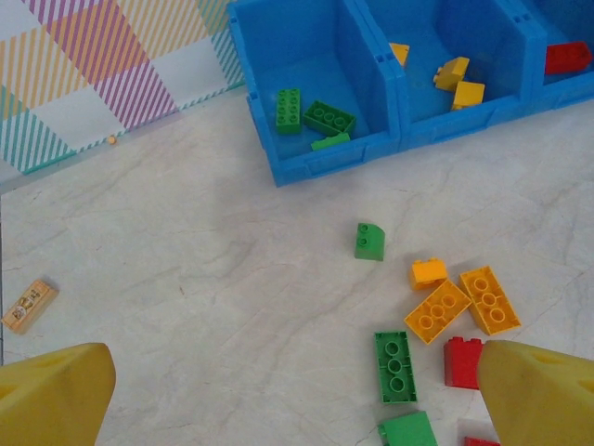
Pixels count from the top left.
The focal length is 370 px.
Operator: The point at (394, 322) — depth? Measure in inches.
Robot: I'd say 14.9 in.
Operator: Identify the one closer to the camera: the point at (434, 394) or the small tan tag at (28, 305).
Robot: It looks like the point at (434, 394) is nearer.
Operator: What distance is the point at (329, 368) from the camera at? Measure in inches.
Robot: Somewhere near 14.5 in.
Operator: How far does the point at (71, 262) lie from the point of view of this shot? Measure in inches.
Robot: Approximately 18.4 in.
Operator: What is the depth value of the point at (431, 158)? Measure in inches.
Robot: Its depth is about 18.0 in.
